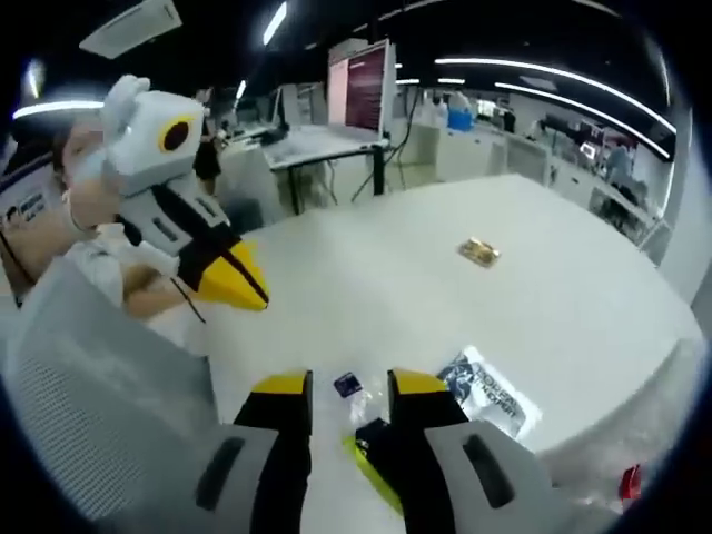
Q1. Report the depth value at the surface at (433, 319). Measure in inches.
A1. It's about 10.2 in away.

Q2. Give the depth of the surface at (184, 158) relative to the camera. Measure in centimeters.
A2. Depth: 13.0 cm.

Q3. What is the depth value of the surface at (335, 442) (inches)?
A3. 6.2 in, roughly.

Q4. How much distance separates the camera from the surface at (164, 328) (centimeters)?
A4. It's 25.4 cm away.

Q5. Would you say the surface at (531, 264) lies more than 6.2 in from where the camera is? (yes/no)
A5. Yes.

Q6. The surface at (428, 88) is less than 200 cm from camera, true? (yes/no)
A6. No.

